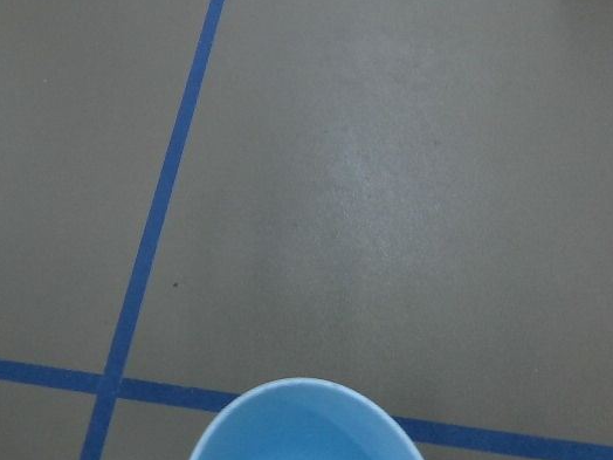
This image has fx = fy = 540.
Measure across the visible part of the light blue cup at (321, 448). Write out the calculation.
Physical span ≈ 6.0 cm
Endpoints: (195, 448), (415, 448)
Span in pixels = 415 − 195 = 220 px
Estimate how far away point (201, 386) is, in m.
0.264
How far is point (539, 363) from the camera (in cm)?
25.9
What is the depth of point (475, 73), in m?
0.337
